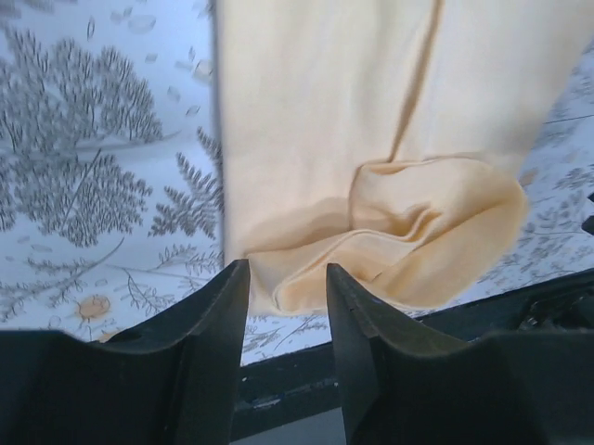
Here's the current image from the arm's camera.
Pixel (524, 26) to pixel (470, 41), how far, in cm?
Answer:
4.2cm
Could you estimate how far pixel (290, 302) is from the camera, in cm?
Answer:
23.9cm
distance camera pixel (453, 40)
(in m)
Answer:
0.211m
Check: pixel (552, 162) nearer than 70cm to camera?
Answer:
Yes
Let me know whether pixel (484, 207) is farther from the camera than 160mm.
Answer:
Yes
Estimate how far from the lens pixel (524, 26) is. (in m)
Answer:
0.225m
